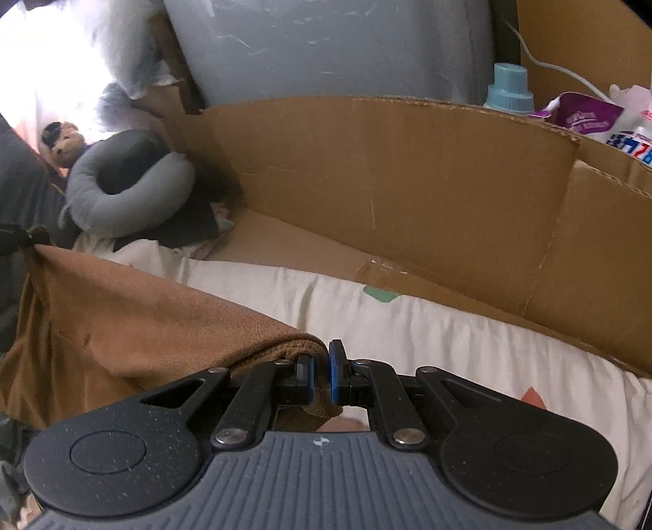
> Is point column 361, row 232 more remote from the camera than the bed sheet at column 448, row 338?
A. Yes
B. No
A
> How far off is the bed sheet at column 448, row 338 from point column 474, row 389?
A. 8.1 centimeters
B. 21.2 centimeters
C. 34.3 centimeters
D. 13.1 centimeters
B
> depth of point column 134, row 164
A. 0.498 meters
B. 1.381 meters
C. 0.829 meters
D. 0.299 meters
A
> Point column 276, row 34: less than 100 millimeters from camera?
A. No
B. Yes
A
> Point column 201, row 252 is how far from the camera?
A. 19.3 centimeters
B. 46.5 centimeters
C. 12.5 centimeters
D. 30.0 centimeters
B
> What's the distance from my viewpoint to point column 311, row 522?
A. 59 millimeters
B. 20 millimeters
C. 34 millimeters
C
